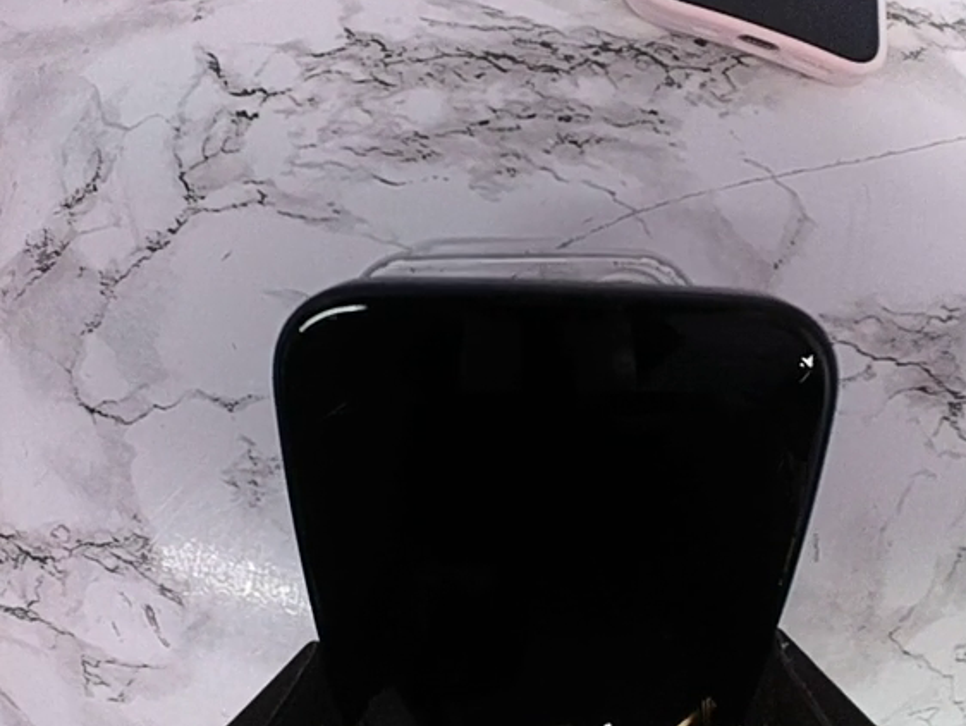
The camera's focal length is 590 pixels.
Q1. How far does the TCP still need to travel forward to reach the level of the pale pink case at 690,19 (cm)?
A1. around 9.0 cm

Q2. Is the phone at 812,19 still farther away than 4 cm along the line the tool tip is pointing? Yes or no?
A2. yes

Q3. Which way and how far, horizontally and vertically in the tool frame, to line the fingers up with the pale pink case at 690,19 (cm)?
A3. right by 3.8 cm; up by 11.1 cm

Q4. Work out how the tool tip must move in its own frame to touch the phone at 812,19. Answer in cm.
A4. right by 7.2 cm; up by 11.6 cm; forward by 9.1 cm

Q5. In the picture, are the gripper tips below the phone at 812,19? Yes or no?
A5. yes

